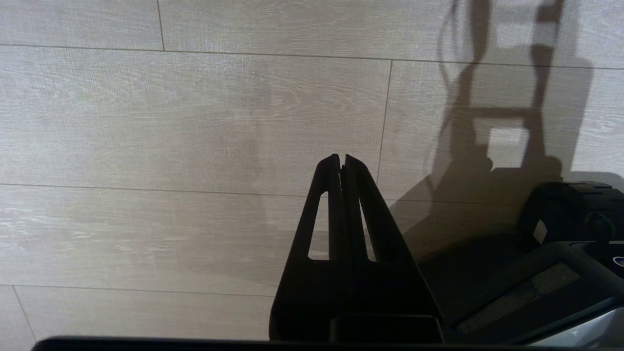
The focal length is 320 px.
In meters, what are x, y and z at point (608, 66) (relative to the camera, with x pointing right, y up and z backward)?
(0.368, 0.138, -0.393)

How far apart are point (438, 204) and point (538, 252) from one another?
0.578 feet

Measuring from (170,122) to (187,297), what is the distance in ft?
1.03

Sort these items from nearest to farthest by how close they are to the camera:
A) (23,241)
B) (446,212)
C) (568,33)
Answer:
(568,33)
(446,212)
(23,241)

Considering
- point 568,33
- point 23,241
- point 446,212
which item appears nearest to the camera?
point 568,33

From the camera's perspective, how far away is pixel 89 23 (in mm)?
387

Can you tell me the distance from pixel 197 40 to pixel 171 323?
0.49m

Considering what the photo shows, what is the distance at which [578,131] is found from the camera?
1.401ft

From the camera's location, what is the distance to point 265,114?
0.43 m

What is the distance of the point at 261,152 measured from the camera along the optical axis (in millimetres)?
449

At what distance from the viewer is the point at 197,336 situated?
59.4cm

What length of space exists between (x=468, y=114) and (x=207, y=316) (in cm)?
54.2

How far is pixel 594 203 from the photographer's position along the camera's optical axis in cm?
36.1

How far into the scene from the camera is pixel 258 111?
0.43 meters

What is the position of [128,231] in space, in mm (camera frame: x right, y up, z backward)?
(-297, -86, -507)

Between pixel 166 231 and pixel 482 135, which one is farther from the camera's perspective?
pixel 166 231

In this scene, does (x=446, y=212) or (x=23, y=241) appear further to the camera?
(x=23, y=241)

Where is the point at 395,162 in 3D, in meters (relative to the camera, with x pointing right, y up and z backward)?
(0.116, 0.022, -0.450)

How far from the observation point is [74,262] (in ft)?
1.75

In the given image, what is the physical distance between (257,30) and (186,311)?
48.7 cm

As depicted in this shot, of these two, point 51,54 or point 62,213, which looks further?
point 62,213

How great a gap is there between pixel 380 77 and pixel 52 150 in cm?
47.5

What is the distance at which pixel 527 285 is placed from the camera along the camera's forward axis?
0.947 feet
